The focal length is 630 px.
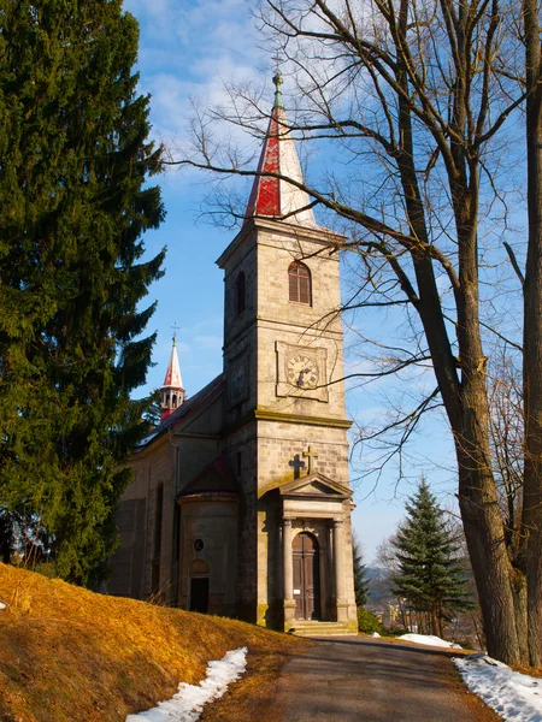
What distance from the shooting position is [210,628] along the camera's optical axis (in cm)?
1153

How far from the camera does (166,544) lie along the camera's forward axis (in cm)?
2183

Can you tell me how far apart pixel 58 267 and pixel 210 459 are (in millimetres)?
10780

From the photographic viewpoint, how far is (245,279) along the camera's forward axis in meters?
24.0

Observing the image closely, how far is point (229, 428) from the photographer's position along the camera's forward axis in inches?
875

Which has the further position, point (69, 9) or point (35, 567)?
point (69, 9)

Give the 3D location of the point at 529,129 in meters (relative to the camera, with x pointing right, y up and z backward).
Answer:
(4.03, 3.62, -9.82)

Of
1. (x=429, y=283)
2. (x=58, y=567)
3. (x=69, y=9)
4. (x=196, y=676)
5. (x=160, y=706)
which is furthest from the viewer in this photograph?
(x=69, y=9)

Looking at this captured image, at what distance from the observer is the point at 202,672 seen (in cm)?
884

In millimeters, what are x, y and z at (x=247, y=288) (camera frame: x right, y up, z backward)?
(-877, 2720, -23484)

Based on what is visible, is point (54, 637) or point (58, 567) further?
point (58, 567)

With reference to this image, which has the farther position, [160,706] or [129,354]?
[129,354]

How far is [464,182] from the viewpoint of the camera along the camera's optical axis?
1015 centimetres

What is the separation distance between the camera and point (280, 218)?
34.6ft

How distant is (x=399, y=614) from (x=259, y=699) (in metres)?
45.5

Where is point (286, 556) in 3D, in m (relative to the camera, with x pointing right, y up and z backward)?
(0.45, -5.79, -18.61)

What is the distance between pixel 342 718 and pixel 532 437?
4.48 m

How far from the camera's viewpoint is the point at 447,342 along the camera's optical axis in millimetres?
10078

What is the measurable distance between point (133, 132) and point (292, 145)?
1095cm

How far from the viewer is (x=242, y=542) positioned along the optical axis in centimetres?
1994

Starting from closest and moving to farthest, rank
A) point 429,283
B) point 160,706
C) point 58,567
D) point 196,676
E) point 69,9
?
point 160,706 → point 196,676 → point 429,283 → point 58,567 → point 69,9

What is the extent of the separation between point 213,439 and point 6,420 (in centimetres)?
1163

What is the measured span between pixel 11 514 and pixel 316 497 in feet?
31.5
